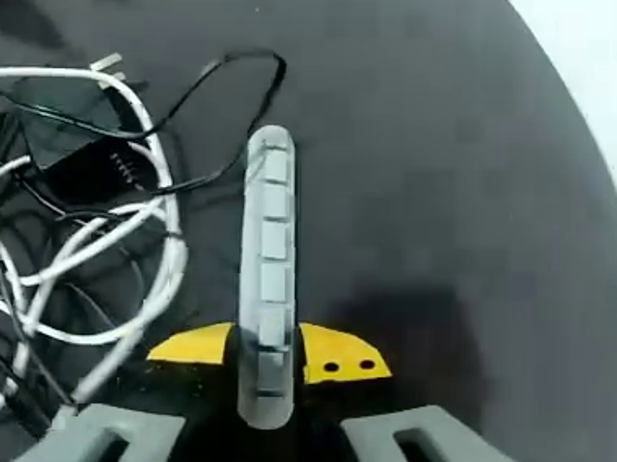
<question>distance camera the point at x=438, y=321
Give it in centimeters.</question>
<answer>The point at x=438, y=321 lies at roughly 15.4 cm from the camera.</answer>
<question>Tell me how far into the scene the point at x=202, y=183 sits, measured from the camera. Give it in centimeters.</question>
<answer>The distance from the camera to the point at x=202, y=183 is 13.7 cm.</answer>
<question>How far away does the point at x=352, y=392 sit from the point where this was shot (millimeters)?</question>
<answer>The distance from the camera to the point at x=352, y=392 is 77 mm.</answer>
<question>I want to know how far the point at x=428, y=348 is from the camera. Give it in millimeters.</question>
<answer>Along the camera's viewing axis, the point at x=428, y=348 is 148 mm out.</answer>
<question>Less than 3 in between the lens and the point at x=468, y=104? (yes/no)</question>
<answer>No.</answer>
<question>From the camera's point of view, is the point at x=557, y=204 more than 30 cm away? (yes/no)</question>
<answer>No.</answer>
